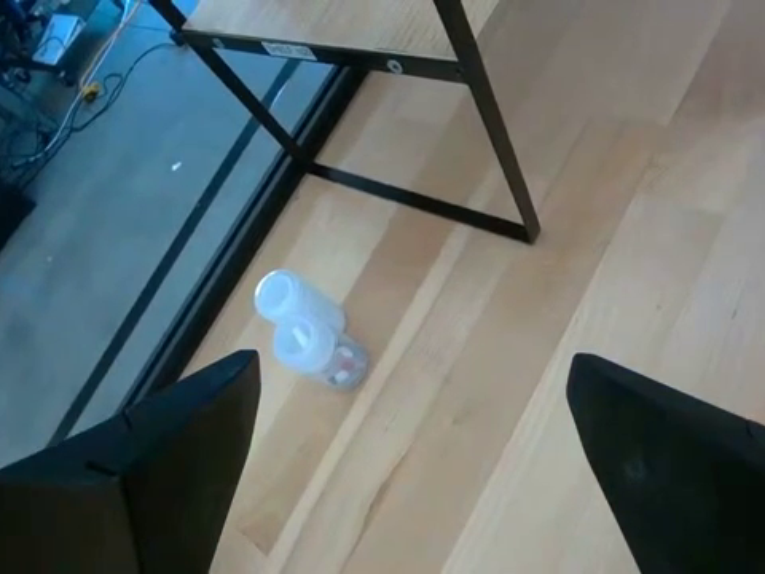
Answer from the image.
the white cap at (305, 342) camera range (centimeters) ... 29.2
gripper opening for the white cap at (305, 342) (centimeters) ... 3.5
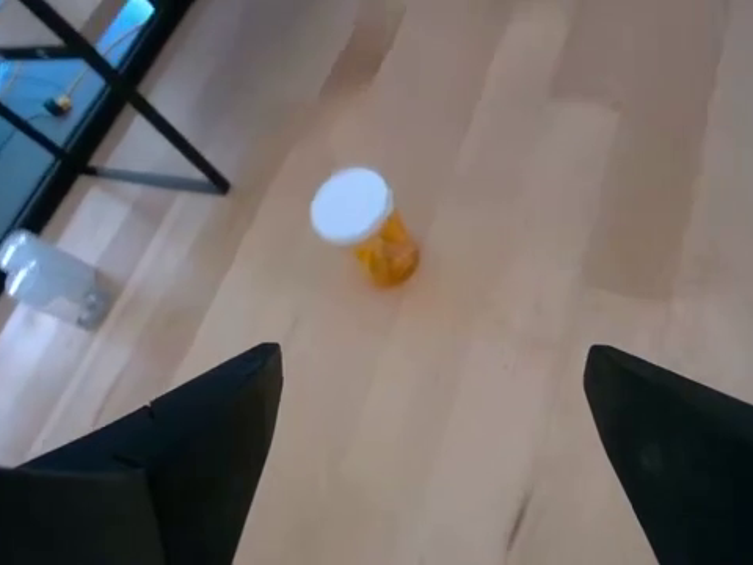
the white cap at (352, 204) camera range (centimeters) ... 27.3
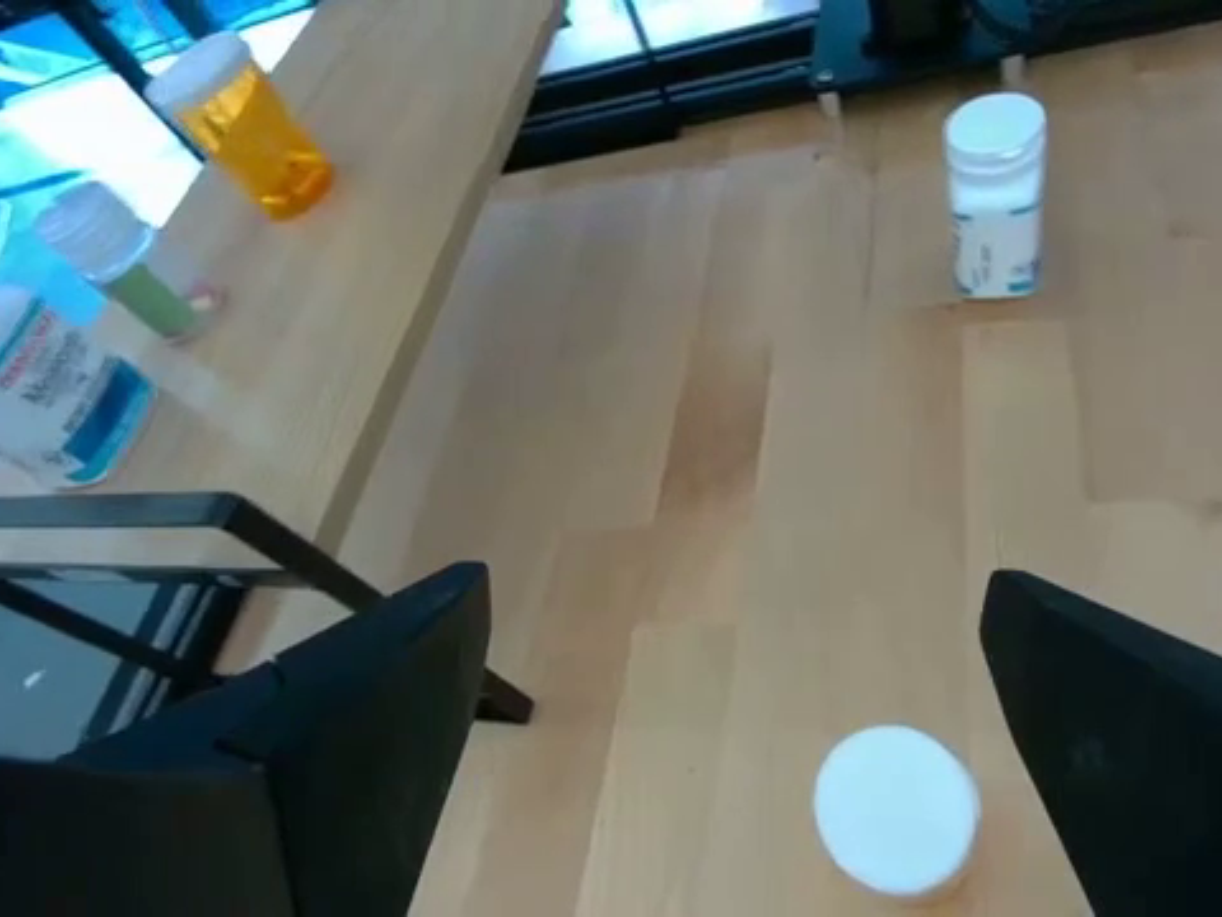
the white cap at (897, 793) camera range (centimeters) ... 23.6
